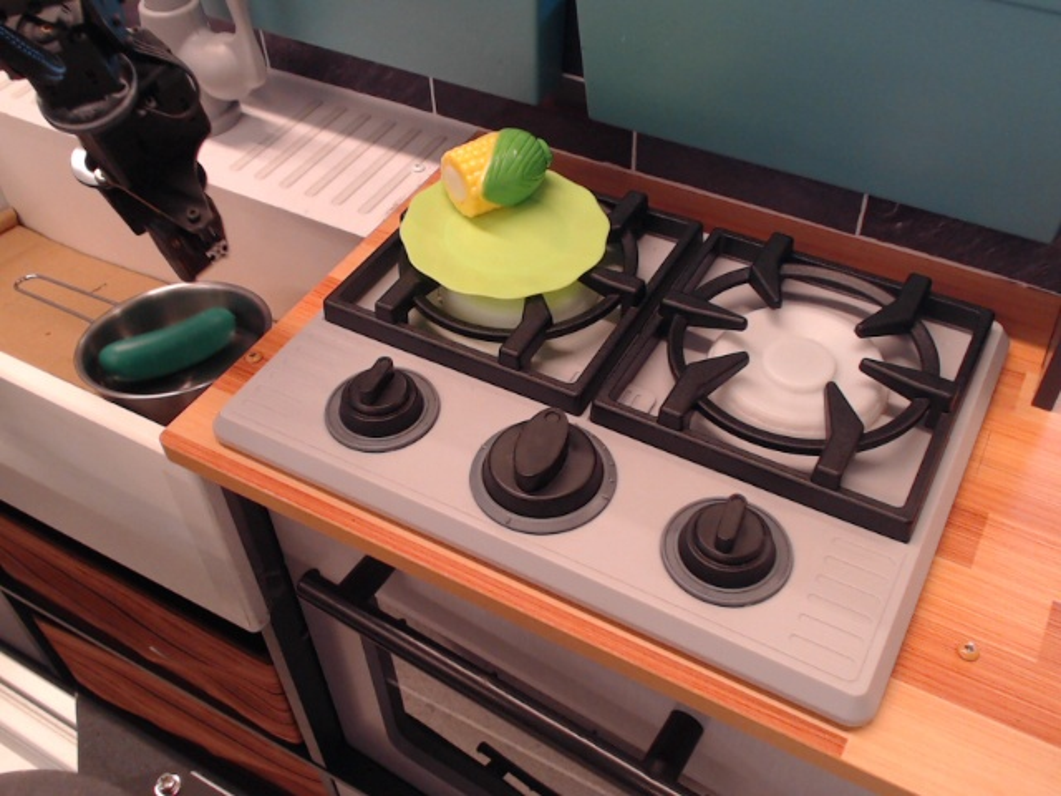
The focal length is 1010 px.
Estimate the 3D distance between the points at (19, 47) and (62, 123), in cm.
3.5
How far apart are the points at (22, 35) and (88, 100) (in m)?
0.03
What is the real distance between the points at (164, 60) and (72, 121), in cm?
4.5
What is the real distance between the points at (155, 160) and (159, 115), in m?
0.03
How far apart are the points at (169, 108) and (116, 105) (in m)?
0.03
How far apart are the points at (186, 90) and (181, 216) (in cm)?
5.3
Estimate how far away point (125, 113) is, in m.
0.41
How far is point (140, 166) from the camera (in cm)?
44.3
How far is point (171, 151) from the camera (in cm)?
44.9
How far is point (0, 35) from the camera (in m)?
0.38
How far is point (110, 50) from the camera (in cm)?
39.5
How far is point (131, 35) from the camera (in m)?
0.42
